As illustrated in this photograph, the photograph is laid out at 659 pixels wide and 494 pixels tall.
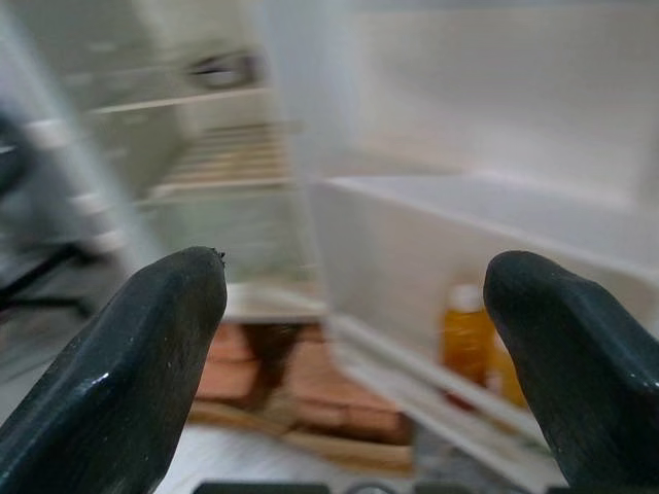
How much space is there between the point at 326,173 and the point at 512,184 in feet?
0.605

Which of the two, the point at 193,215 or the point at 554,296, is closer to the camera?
the point at 554,296

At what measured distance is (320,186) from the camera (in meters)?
0.461

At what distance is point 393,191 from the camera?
40.0 centimetres

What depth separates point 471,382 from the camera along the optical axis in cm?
47.9

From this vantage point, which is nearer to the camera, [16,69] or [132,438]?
[132,438]

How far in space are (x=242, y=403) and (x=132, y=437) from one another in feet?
2.952

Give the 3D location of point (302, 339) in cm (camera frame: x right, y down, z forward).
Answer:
(-5.9, 18.5, 83.4)

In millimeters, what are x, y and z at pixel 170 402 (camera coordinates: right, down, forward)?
(-28, 27, 73)

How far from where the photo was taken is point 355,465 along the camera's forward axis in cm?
80.7

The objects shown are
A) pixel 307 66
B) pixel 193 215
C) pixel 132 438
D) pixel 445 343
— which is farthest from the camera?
pixel 193 215

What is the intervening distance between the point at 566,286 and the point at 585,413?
0.021 metres

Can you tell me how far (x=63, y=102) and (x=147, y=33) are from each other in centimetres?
28.5

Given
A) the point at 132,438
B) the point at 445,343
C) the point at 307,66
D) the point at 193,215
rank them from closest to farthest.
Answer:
1. the point at 132,438
2. the point at 307,66
3. the point at 445,343
4. the point at 193,215

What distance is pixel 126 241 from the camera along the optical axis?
0.760 meters

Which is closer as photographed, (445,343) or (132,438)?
(132,438)

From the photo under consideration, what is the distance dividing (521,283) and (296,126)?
1.192 ft

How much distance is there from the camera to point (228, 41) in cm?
83.8

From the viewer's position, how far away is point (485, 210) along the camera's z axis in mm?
355

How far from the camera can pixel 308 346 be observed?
821 mm

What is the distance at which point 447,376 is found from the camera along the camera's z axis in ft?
1.603

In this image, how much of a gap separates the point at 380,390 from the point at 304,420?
287 mm

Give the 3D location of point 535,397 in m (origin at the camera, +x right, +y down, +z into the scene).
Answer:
(0.040, 0.030, 0.083)
